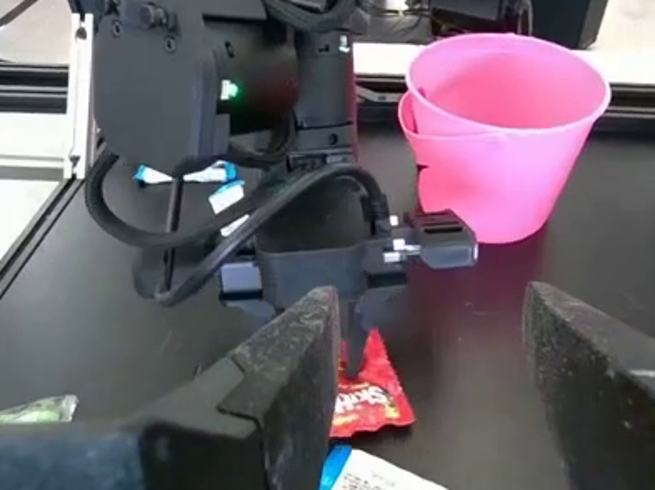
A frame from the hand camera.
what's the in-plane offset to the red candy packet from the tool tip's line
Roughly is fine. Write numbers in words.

Left by one centimetre, down by fifteen centimetres.

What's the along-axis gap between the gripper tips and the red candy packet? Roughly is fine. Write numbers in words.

Sixteen centimetres.

